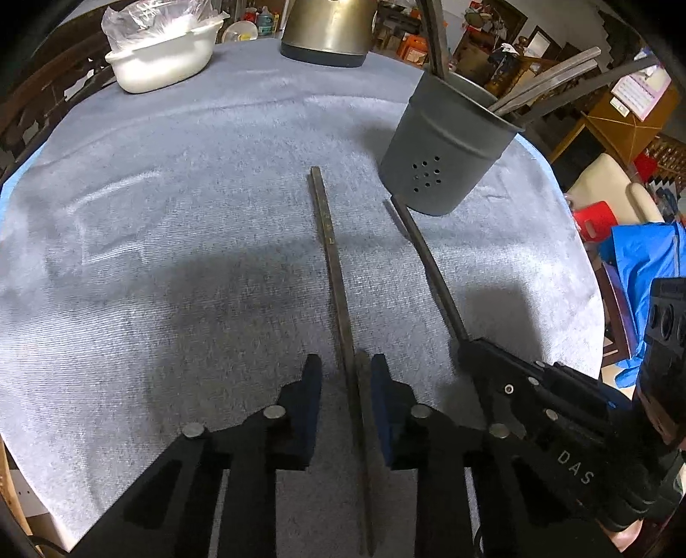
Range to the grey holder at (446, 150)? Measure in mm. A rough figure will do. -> 133 millimetres
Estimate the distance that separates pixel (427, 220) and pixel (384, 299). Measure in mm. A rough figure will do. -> 79 millimetres
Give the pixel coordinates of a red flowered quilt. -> not found
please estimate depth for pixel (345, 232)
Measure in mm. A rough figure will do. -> 163 millimetres
